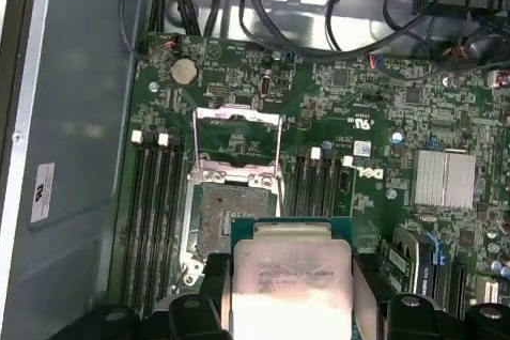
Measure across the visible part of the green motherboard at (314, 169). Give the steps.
Actual size ≈ 30.2 cm
Opposite edges: (122, 174), (509, 164)
Apparent size = √((509 - 122)² + (174 - 164)²) = 387 px
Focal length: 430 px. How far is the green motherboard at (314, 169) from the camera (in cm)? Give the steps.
Distance from the camera = focal length × actual size / apparent size = 430 × 30.2 / 387 = 33.6 cm
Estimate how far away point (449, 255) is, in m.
0.325
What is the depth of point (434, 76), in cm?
33.4
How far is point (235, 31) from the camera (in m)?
0.353
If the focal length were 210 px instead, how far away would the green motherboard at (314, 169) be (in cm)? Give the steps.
Distance from the camera = focal length × actual size / apparent size = 210 × 30.2 / 387 = 16.4 cm
